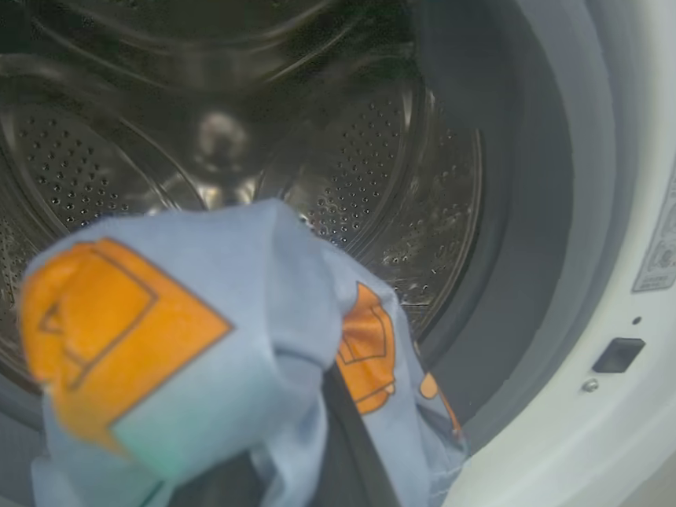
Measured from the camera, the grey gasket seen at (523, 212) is 0.176 meters away.
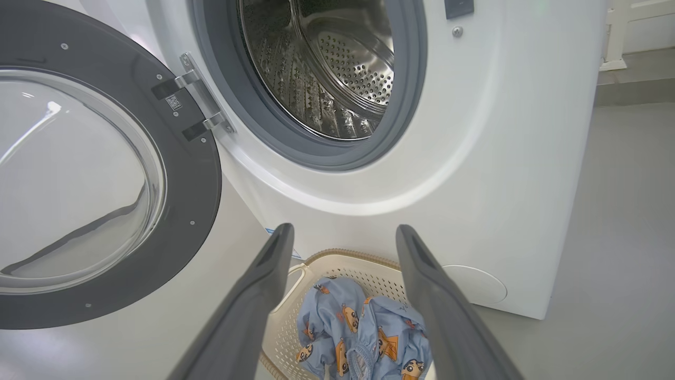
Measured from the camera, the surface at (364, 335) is 0.395 meters away.
